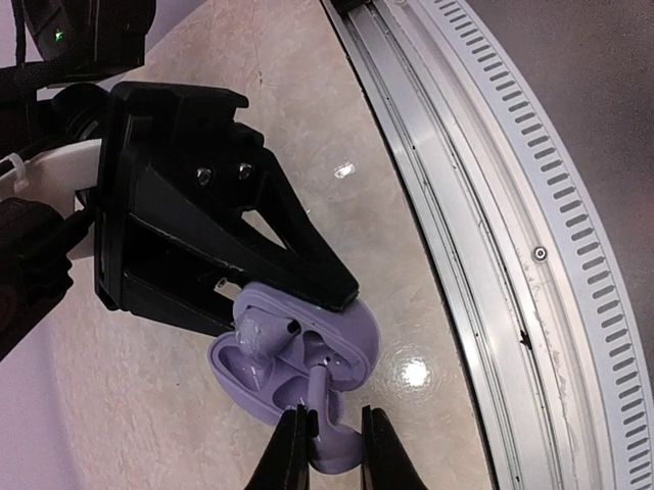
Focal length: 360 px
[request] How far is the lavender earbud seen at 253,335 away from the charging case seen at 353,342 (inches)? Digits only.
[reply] 1.2
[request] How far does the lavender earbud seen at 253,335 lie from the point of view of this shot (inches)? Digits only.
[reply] 4.1
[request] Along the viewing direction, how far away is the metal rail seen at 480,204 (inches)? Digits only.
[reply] 9.8
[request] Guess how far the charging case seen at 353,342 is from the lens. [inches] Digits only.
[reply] 4.1
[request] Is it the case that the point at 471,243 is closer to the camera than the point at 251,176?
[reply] no
